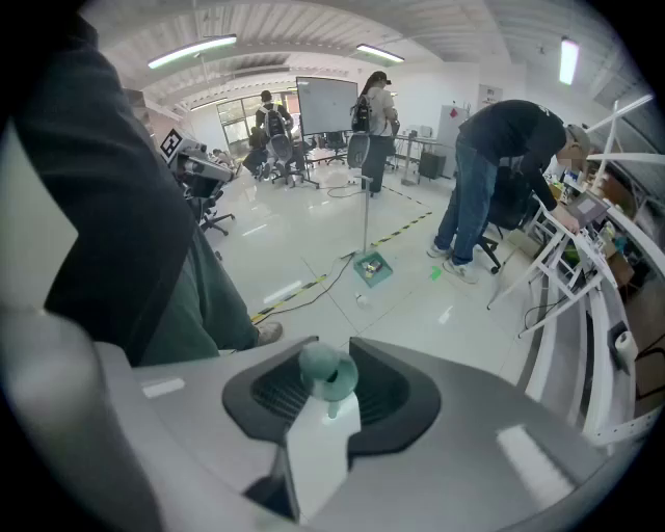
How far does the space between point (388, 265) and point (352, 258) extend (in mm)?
295

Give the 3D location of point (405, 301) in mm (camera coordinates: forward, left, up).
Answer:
(990, -479, -261)

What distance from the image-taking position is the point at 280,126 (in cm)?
208.2

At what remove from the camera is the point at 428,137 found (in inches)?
103.96

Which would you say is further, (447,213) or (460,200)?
(447,213)

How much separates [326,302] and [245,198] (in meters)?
2.563

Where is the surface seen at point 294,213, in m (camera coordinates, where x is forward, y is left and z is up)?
(1.897, 0.513, 0.633)

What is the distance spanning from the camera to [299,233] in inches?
62.54

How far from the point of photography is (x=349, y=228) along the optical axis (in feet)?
5.244

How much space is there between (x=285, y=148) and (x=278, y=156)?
199 millimetres

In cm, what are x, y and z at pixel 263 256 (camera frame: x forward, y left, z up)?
(138.4, 66.9, 6.8)

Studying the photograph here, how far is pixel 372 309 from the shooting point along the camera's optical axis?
975 mm

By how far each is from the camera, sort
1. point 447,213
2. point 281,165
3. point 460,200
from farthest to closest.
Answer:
point 281,165
point 447,213
point 460,200

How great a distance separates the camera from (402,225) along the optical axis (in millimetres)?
1581

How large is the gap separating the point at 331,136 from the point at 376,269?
157.16 inches

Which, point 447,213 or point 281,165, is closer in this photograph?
point 447,213

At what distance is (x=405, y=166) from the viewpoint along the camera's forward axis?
2.946 metres

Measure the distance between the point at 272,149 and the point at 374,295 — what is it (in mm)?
2902

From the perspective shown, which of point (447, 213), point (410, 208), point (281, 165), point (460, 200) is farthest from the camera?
point (281, 165)

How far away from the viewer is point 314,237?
4.989 ft

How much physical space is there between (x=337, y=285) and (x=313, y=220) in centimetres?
93.1

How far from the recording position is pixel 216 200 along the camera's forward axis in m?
1.566

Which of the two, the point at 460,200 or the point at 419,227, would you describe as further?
the point at 419,227
